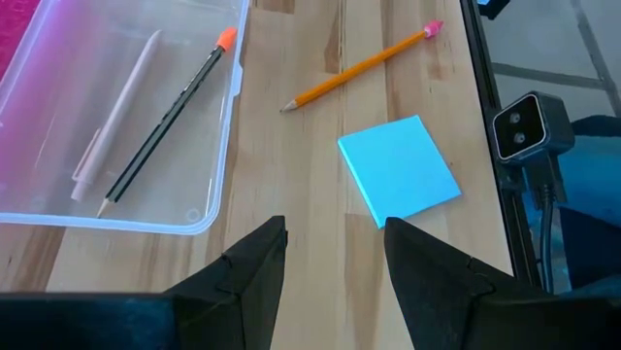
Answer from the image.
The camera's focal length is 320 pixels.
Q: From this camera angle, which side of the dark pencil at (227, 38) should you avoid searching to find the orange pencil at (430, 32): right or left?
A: left
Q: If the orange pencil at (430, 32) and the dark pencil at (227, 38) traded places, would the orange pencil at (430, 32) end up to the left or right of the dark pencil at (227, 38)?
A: left
